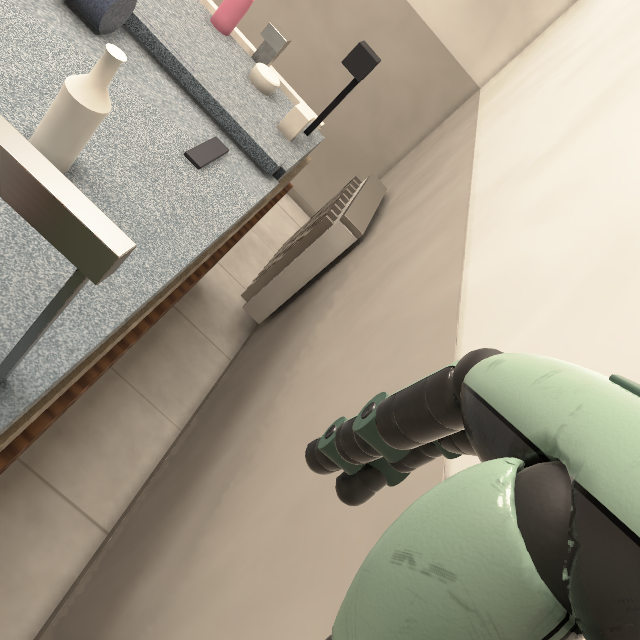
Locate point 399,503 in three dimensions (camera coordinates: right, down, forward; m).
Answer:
(0.083, 0.191, 0.608)

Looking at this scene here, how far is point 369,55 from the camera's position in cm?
174.1

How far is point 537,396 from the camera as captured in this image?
0.291ft

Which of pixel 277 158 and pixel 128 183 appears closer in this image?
pixel 128 183

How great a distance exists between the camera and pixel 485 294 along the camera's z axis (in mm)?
872

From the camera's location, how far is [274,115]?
181.5cm

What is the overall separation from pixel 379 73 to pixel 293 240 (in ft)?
4.095

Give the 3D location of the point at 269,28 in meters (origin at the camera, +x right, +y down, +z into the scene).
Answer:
(-0.163, -0.943, 1.887)

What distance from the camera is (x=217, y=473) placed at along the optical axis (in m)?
1.231

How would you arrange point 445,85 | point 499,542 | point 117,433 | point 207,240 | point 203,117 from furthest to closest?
point 445,85, point 117,433, point 203,117, point 207,240, point 499,542

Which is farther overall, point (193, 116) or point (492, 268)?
point (193, 116)

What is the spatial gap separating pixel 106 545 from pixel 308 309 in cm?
90.0

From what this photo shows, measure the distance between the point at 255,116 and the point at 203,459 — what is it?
3.221ft

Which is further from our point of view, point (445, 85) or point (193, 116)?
point (445, 85)

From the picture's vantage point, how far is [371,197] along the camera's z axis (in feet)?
7.945

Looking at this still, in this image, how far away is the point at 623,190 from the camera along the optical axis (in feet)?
2.567

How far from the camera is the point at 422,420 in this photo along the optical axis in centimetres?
13.2

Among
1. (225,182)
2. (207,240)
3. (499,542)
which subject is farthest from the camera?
(225,182)

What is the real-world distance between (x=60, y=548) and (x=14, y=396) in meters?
0.943

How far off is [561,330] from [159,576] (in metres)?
0.788

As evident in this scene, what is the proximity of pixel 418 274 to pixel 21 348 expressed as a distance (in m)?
0.787

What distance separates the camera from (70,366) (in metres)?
0.822

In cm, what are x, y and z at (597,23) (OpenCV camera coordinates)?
(90.7, -96.9, 190.6)
